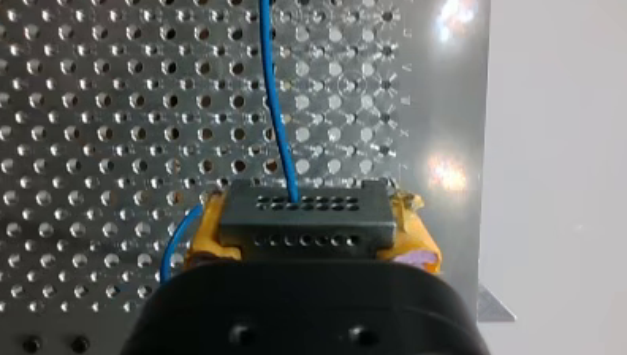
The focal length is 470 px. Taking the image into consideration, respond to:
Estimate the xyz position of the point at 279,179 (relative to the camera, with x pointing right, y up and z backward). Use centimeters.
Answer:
(-2.1, -0.2, -29.7)

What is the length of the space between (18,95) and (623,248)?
40.8 centimetres

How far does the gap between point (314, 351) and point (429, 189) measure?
243mm

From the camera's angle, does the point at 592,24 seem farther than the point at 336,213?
Yes

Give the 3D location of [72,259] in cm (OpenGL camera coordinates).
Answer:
(-15.3, -5.2, -29.8)

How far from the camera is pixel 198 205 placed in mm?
296

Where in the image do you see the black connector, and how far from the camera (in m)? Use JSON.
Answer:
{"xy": [303, 217], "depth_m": 0.116}

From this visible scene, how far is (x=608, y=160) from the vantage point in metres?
0.32

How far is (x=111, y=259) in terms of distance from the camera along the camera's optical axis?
0.30 meters

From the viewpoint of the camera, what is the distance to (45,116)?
288mm

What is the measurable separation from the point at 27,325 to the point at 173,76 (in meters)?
0.18

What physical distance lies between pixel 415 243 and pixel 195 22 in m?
0.22

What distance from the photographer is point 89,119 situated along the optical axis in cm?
29.1

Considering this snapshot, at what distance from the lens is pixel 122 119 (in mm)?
291

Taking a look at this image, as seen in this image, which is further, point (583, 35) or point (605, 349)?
point (605, 349)

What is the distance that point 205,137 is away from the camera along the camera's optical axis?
29.5 centimetres

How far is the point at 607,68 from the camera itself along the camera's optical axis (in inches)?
12.33

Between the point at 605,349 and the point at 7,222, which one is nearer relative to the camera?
the point at 7,222

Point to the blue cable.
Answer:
(277,122)
